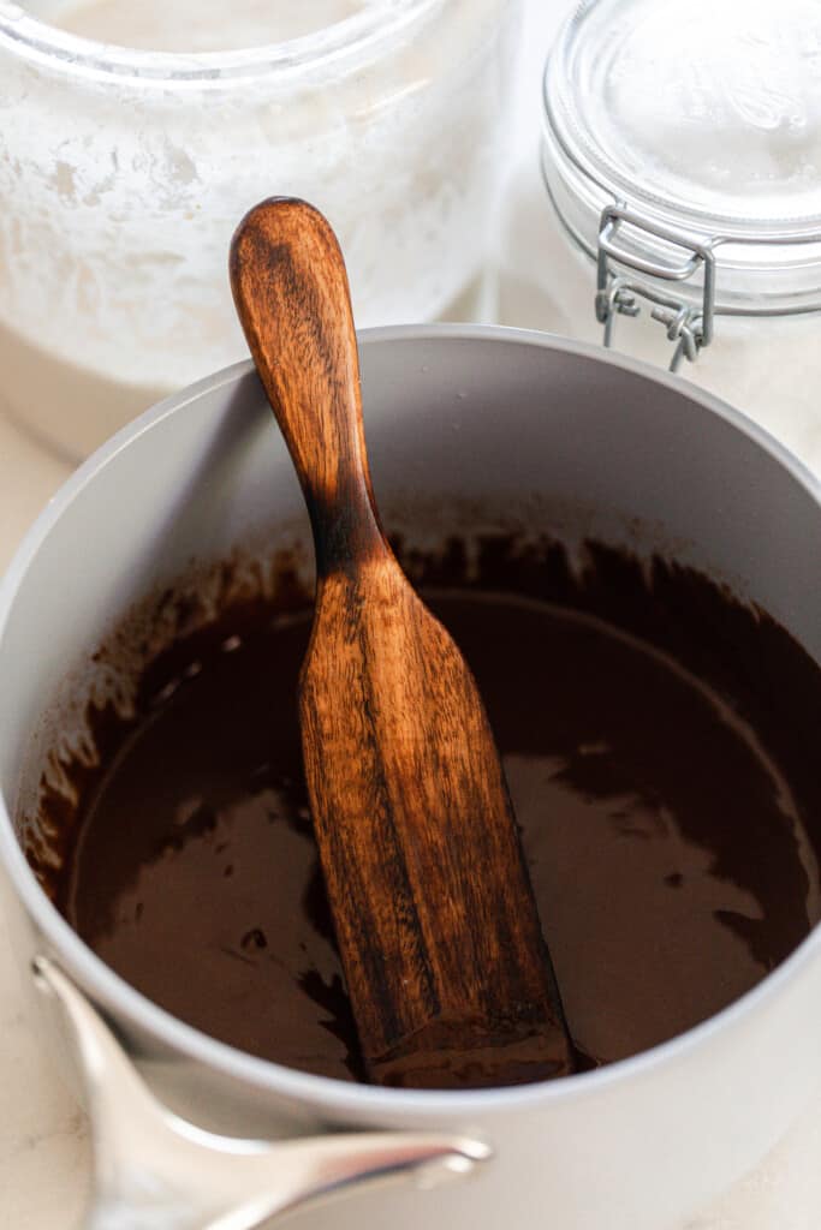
Prompt: Tell me how far it is between the metal wire clasp at (631, 290) and the wooden spatula at (392, 727). (in centimeters) A rough figure will do. Digits only.
Response: 15

Prompt: the metal wire clasp at (631, 290), width
(in centimeters) A rough figure will do. Digits only.
Response: 4

Prompt: Tell me if the spatula handle at (308, 366) would slide into a 5.8 cm opening without touching the sides. Answer yes or no.
Response: Yes.

Prompt: How far away does the metal wire clasp at (631, 290) sit from the point where this was shot in centimeters? A rough figure will do. Digits only.
Response: 65

